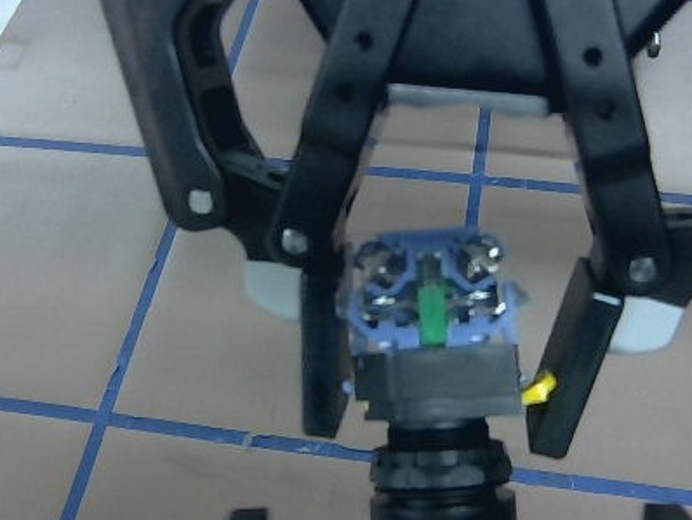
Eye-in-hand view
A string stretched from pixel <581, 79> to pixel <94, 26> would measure 736mm.
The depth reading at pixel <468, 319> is 156mm.
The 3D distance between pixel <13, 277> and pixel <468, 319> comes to 562mm.
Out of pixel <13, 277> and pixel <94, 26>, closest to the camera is pixel <13, 277>.
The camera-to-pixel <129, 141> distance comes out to 707mm.
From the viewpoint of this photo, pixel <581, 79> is 140mm away.
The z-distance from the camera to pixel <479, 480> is 139mm.
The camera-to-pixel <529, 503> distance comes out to 508mm.
